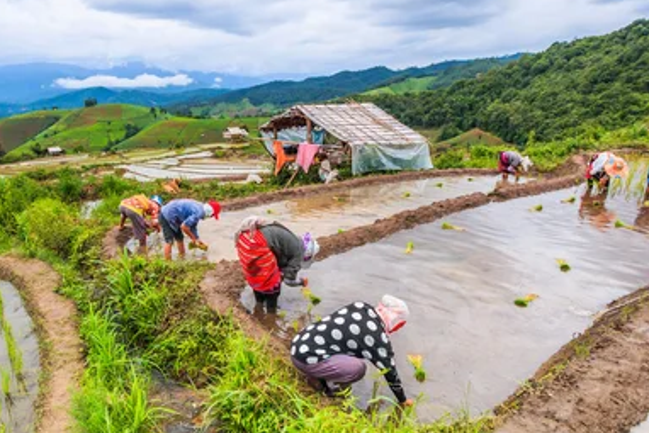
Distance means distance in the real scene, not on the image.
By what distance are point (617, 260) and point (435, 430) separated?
20.8ft

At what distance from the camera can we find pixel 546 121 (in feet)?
154

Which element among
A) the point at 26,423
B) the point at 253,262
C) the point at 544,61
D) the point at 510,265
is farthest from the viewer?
the point at 544,61

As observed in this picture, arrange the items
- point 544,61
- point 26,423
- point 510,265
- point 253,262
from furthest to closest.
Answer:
1. point 544,61
2. point 510,265
3. point 253,262
4. point 26,423

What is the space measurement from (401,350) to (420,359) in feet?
1.17

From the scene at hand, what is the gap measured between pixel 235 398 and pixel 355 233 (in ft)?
18.5

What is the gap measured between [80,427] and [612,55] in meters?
67.1

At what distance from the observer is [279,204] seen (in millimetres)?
13175

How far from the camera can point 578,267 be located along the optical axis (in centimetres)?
787

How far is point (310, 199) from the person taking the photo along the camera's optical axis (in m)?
14.1

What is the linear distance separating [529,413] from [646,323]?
96.1 inches

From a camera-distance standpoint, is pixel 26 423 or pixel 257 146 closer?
pixel 26 423

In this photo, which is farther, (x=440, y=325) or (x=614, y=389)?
(x=440, y=325)

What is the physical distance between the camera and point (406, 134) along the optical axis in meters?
19.9

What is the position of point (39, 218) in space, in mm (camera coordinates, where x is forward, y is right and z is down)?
(9549, -6544, 39)

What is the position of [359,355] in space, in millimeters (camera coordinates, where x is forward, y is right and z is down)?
(4003, 295, 1256)

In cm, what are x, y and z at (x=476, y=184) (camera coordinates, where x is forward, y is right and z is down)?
(1685, 539, -113)

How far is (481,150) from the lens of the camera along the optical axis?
23.3m

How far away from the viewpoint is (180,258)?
7.86m

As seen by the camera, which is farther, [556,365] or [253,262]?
[253,262]

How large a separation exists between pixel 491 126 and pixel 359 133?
44.0 metres

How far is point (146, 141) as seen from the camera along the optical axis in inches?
3026

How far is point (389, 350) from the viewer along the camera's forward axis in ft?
13.1
